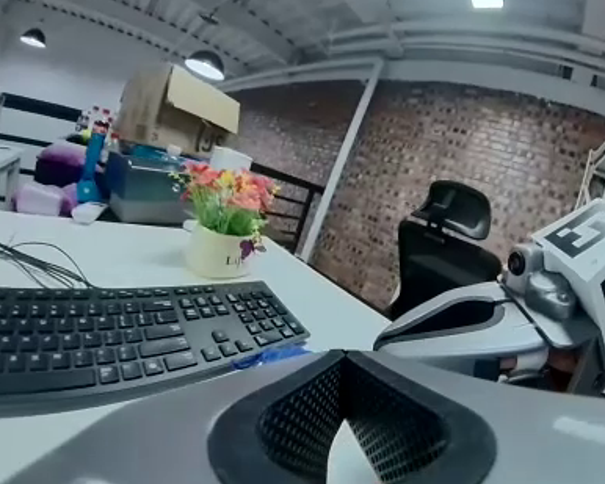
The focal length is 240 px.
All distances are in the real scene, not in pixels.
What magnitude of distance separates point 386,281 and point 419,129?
1.484 meters

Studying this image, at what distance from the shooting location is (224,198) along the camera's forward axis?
0.372 m

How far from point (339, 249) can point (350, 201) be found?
0.528 meters

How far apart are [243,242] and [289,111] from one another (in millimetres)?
3469

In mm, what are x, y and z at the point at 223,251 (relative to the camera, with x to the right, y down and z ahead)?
(-131, 15, 388)

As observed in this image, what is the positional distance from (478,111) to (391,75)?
3.457ft

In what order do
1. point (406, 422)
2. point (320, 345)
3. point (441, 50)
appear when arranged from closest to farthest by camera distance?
1. point (406, 422)
2. point (320, 345)
3. point (441, 50)

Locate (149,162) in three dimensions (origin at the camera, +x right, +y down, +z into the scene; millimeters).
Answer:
(-339, -172, 474)

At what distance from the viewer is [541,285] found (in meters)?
0.096

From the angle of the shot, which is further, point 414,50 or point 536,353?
point 414,50

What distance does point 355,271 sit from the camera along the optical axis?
2.324 meters

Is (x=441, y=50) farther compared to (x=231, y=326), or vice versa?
(x=441, y=50)

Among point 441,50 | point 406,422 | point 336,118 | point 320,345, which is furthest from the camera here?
point 336,118

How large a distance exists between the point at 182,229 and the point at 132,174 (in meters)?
0.170

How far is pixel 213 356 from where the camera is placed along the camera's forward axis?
0.217 metres

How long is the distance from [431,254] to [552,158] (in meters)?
1.534

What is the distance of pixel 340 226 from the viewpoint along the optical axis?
247.8cm

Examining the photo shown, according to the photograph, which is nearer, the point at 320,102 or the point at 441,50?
the point at 441,50

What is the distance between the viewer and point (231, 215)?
382 mm

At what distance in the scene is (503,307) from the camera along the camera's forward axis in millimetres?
114

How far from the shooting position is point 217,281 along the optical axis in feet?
1.283

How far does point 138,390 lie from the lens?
0.159 metres

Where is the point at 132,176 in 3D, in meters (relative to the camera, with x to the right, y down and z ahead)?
(-0.349, -0.131, 0.433)
